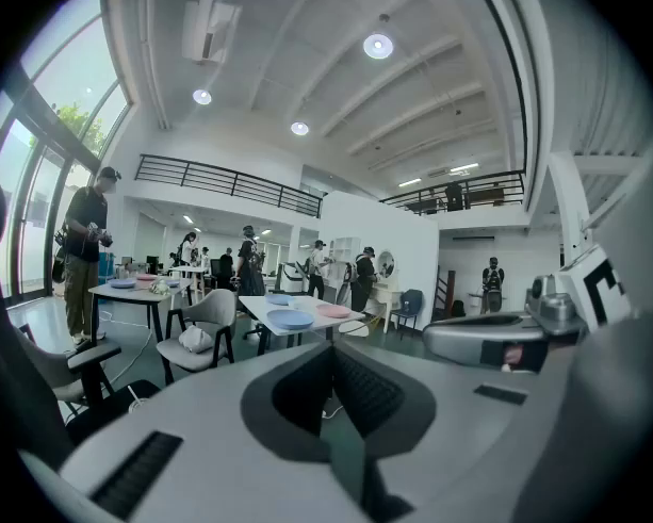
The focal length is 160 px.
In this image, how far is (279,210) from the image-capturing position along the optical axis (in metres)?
4.898

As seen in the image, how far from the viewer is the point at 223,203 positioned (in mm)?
3988

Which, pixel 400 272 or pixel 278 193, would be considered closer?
pixel 400 272

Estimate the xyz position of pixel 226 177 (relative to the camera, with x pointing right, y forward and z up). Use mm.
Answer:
(-2975, 4055, 2514)

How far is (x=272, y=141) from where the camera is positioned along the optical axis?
4.707 metres

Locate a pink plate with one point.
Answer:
(333,311)

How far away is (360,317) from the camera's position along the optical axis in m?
1.048

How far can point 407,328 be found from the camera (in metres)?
2.802

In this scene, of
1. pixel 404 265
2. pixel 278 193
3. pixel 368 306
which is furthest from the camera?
pixel 278 193

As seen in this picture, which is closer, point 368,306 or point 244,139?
point 368,306

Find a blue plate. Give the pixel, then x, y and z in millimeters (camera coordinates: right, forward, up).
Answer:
[291,320], at (-191, 835, -318)

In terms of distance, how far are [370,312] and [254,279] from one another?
266.2 cm

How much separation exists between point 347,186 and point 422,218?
534.0cm

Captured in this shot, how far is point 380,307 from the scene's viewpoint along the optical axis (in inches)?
127.86

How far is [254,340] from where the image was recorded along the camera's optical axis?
1993 millimetres

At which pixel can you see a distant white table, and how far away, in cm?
[266, 305], 105.3 cm

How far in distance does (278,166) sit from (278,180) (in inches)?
20.35

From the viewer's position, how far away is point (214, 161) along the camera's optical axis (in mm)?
3844

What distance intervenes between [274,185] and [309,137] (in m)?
2.564

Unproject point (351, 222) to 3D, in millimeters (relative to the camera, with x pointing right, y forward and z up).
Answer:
(665, 4291, 1076)
